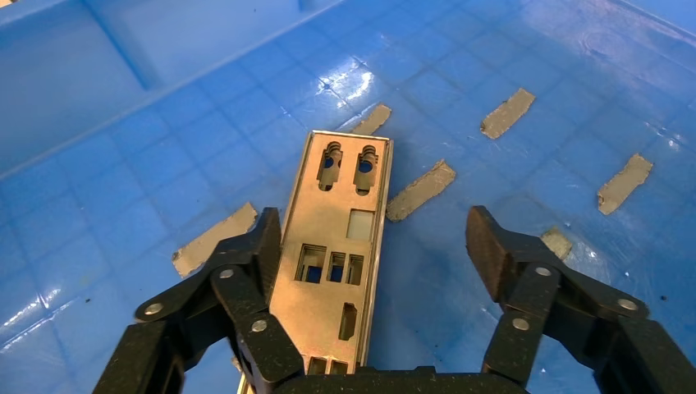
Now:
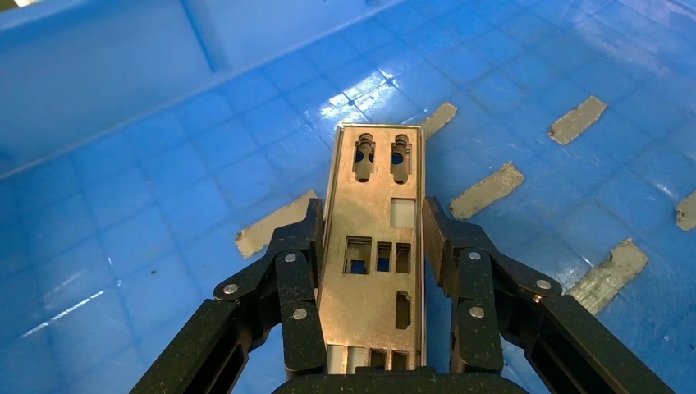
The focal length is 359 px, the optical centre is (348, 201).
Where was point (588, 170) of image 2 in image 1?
[517, 162]
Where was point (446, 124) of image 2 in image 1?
[381, 126]
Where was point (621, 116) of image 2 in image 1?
[549, 107]
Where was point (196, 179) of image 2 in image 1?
[131, 201]
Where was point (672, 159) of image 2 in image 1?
[595, 146]
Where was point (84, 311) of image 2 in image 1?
[16, 347]
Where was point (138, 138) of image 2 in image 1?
[70, 163]
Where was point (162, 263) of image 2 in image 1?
[98, 290]
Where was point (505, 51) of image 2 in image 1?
[438, 49]
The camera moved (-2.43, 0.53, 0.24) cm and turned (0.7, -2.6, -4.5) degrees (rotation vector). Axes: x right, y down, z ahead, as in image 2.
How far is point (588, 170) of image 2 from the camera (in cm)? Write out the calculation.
Same point in image 1: (517, 162)
Lens distortion: small
With the camera's turn undone = (517, 162) rotated by (-0.7, 2.6, 4.5) degrees = (540, 180)
Parallax in x = 540 − 588 = -48 px
Pixels from centre = 540 − 348 = 192 px
Depth = (focal length × move right − pixels from centre × move ahead) ÷ parallax = (359 × (-2.43) − 192 × 0.24) ÷ (-48) = (-872.37 − 46.08) ÷ (-48) = -918.45 ÷ (-48) = 19.1 cm
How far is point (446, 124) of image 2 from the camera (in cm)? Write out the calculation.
Same point in image 1: (381, 126)
Lens distortion: small
With the camera's turn undone = (381, 126) rotated by (-0.7, 2.6, 4.5) degrees = (403, 134)
Parallax in x = 403 − 446 = -43 px
Pixels from centre = 403 − 348 = 55 px
Depth = (focal length × move right − pixels from centre × move ahead) ÷ parallax = (359 × (-2.43) − 55 × 0.24) ÷ (-43) = (-872.37 − 13.2) ÷ (-43) = -885.57 ÷ (-43) = 20.6 cm
